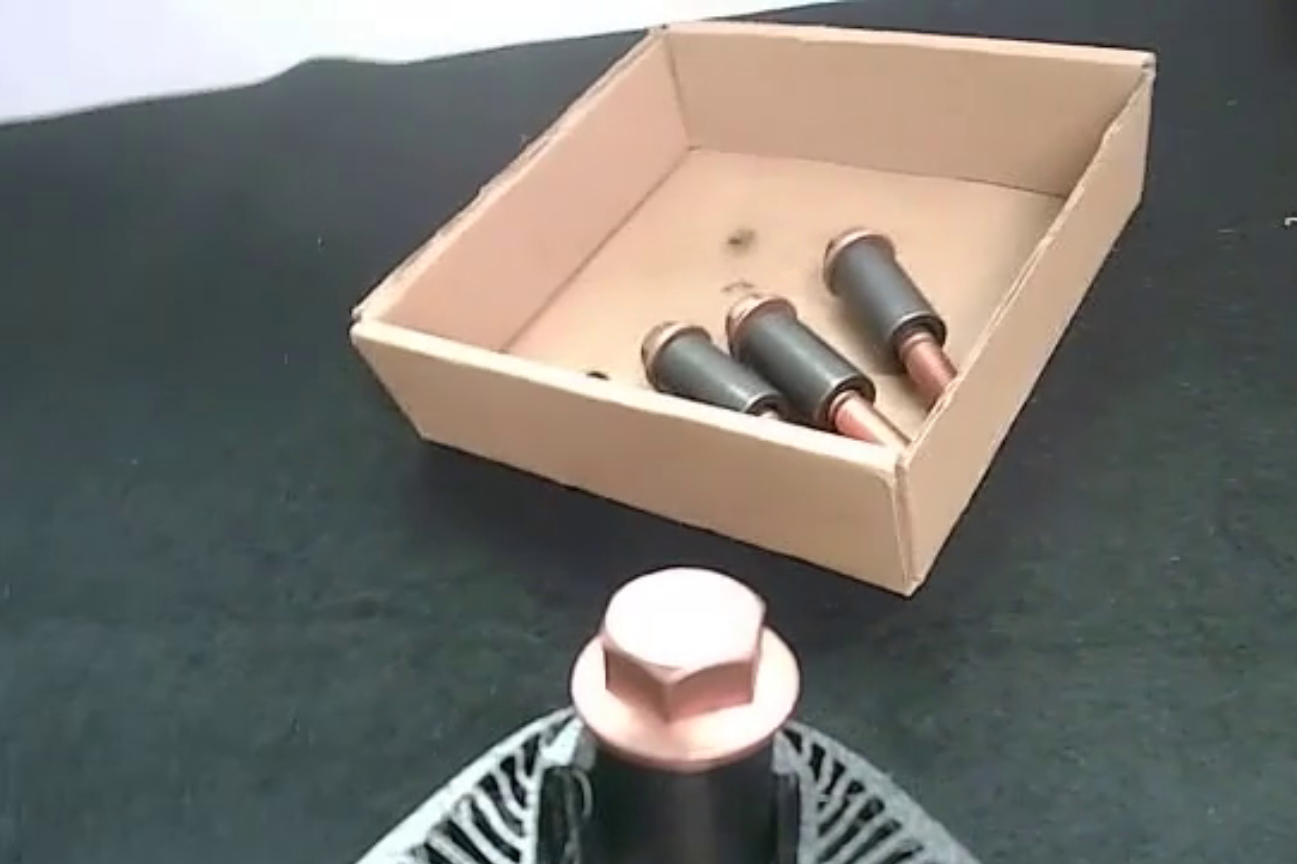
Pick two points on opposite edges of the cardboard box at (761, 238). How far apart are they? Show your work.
True size ≈ 15.6 cm
Edge pixels: (516, 160), (1059, 334)
Size in the image = √((1059 - 516)² + (334 - 160)²) = 570 px
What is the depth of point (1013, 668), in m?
0.220
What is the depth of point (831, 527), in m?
0.226
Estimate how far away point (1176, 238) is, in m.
0.291
